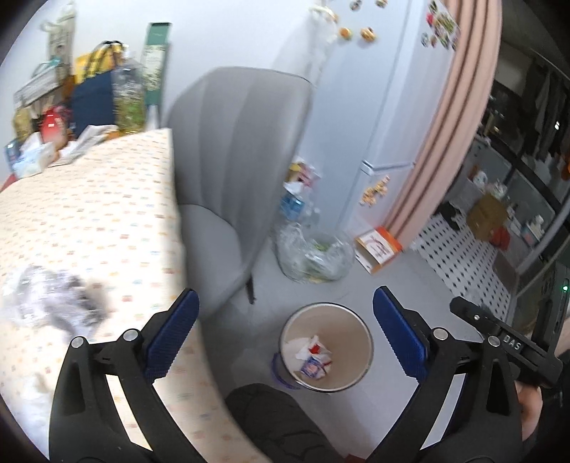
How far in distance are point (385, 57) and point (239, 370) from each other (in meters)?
1.330

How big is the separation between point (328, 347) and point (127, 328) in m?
0.681

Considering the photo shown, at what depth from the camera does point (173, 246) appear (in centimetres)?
24.2

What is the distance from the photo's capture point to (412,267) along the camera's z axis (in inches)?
49.85

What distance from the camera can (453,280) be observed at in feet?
4.039

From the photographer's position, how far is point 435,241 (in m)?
1.512

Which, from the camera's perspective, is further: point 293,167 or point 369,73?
point 293,167

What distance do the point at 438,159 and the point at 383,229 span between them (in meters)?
0.578

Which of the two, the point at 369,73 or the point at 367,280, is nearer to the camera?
the point at 369,73

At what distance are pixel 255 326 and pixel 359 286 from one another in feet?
1.933

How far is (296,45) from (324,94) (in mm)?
296

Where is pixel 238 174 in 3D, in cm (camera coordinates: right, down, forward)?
(-12.6, -14.6, 57.7)

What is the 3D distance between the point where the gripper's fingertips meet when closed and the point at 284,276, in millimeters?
975

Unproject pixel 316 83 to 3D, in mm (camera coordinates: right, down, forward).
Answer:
(146, -673, 853)

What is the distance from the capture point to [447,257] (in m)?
1.402

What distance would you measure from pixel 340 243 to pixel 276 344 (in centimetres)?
51.6

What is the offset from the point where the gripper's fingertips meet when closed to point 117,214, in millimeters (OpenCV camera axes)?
(-231, -53, 107)

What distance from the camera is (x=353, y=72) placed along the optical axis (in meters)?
0.708

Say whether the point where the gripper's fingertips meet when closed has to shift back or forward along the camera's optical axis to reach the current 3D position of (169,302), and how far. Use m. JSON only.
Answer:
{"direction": "forward", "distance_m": 0.050}

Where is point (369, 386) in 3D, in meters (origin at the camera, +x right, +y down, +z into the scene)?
(0.375, 0.700, 0.727)

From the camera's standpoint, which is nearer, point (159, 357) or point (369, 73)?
point (159, 357)

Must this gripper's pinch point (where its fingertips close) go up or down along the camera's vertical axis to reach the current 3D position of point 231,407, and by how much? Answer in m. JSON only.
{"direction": "down", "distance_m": 0.290}

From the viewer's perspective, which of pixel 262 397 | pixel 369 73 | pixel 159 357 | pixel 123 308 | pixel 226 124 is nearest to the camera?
pixel 159 357

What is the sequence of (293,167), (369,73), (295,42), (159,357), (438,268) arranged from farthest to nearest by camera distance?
(438,268), (293,167), (295,42), (369,73), (159,357)

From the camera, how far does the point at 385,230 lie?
4.282 ft

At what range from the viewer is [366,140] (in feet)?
2.629

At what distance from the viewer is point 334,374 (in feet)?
1.881
